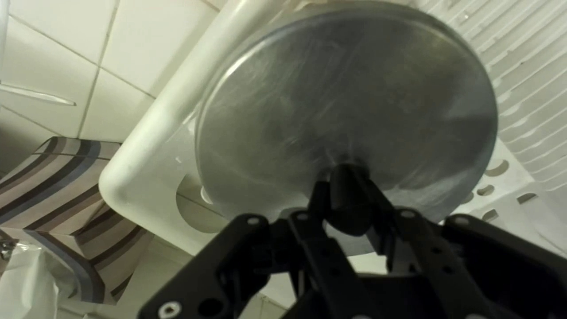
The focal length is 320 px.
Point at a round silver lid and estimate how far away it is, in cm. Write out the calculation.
Pixel: (355, 84)
Opposite edges: (200, 109), (496, 112)
Size in the image = sqrt((496 - 200)^2 + (112 - 109)^2) = 296 px
Actual size ≈ 13.5 cm
Distance from the camera = focal length * actual size / size in the image = 320 * 13.5 / 296 = 14.6 cm
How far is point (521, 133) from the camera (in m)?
0.291
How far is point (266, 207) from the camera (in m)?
0.188
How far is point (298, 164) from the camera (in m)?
0.167
